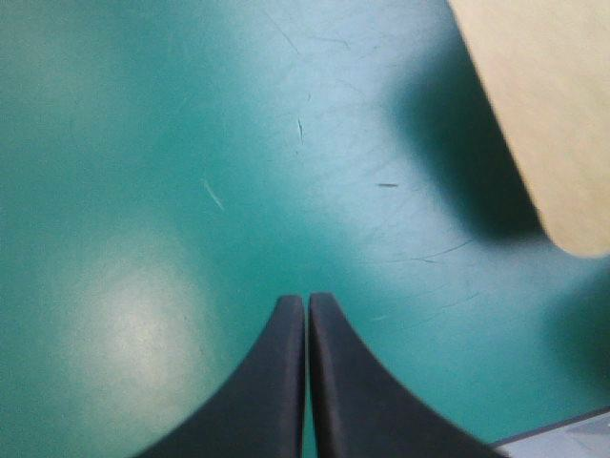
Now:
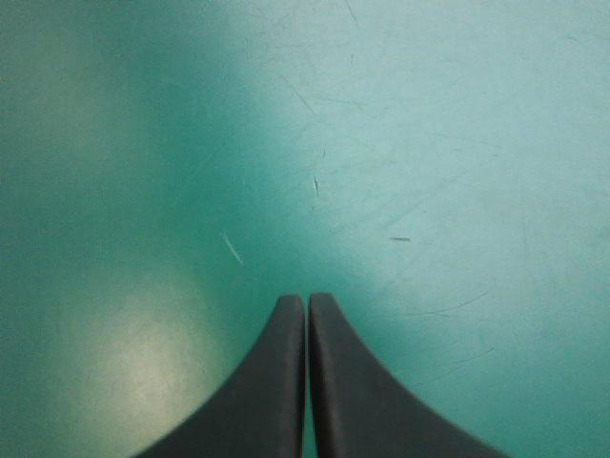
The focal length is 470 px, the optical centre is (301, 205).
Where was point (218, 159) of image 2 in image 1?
[198, 101]
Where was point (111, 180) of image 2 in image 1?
[84, 123]
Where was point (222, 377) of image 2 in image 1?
[204, 324]
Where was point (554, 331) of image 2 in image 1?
[539, 277]
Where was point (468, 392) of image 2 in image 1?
[451, 337]
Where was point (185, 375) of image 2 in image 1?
[166, 322]
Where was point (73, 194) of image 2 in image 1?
[45, 137]
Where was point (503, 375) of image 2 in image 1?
[487, 320]
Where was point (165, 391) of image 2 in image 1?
[146, 338]
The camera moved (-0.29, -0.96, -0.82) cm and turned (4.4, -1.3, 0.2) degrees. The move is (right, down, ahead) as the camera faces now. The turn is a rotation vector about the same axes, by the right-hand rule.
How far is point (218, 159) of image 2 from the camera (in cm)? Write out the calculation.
Match in image 1: (198, 101)
Lens distortion: small
Corrected for the turn = (198, 101) rotated by (-4.4, 1.3, -0.2) degrees = (210, 139)
Parallax in y = 139 - 159 = -20 px
Pixels from centre = 139 - 205 = -66 px
Depth = (focal length · move down - pixels from centre · move ahead) / parallax = (470 · (-0.96) - (-66) · (-0.82)) / (-20) = (-451.2 - 54.12) / (-20) = -505.32 / (-20) = 25.3 cm
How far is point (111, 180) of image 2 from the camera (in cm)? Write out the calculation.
Match in image 1: (84, 123)
Lens distortion: small
Corrected for the turn = (84, 123) rotated by (-4.4, 1.3, -0.2) degrees = (99, 161)
Parallax in y = 161 - 180 = -19 px
Pixels from centre = 161 - 205 = -44 px
Depth = (focal length · move down - pixels from centre · move ahead) / parallax = (470 · (-0.96) - (-44) · (-0.82)) / (-19) = (-451.2 - 36.08) / (-19) = -487.28 / (-19) = 25.6 cm
